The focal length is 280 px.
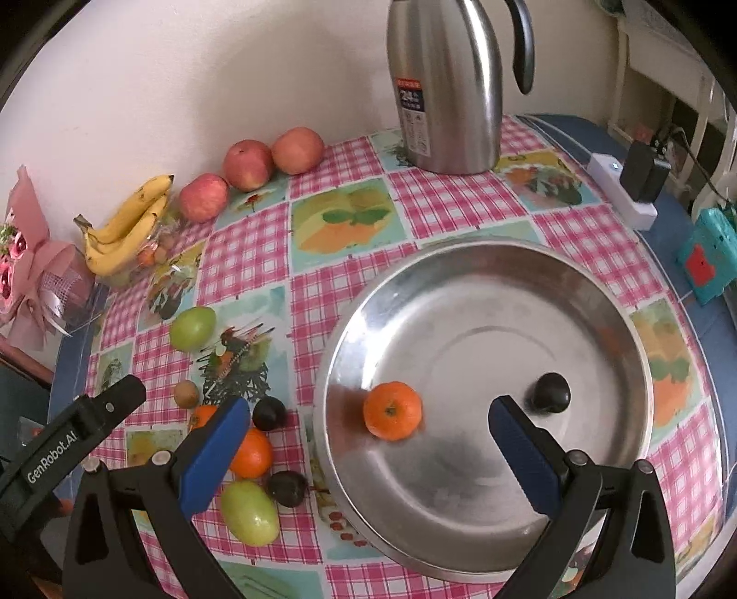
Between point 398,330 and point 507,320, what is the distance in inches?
3.40

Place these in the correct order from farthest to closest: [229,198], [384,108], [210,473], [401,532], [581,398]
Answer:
1. [229,198]
2. [384,108]
3. [581,398]
4. [401,532]
5. [210,473]

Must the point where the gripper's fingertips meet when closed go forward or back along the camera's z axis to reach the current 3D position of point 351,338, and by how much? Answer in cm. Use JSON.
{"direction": "forward", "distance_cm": 6.3}

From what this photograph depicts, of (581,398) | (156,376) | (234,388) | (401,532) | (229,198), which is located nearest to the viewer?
(401,532)

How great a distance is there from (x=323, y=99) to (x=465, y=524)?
0.507 meters

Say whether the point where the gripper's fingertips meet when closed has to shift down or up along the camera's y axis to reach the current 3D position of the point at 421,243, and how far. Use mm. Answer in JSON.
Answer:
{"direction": "up", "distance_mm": 105}

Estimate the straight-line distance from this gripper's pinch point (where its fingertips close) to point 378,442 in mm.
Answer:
68

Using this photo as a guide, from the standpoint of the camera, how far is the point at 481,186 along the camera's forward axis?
0.274 metres

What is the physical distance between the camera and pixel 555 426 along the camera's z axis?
0.156 meters

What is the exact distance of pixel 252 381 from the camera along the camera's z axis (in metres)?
0.225

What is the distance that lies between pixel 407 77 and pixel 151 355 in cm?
42.3

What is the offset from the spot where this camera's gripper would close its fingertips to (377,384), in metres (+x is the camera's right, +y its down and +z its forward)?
(0.006, 0.011, 0.068)

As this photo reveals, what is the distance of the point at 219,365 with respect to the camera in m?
0.240

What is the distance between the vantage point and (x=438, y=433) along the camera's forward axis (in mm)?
175

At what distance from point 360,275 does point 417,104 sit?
195 mm

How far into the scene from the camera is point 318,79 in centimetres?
29.3

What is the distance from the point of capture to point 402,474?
16.6 centimetres

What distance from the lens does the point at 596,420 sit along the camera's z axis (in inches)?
5.70

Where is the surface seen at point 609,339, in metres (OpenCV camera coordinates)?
(0.183, 0.017, 0.155)

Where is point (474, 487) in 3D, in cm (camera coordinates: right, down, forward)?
(7.0, 11.2, 15.2)

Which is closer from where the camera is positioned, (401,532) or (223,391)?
(401,532)

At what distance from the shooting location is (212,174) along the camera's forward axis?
0.336 m

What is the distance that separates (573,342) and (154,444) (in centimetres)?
40.2

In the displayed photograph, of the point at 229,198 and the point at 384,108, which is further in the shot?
the point at 229,198

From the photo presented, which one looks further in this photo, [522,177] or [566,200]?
[522,177]

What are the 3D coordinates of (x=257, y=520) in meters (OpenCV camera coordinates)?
(-0.071, 0.132, 0.139)

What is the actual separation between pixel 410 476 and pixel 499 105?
1.193ft
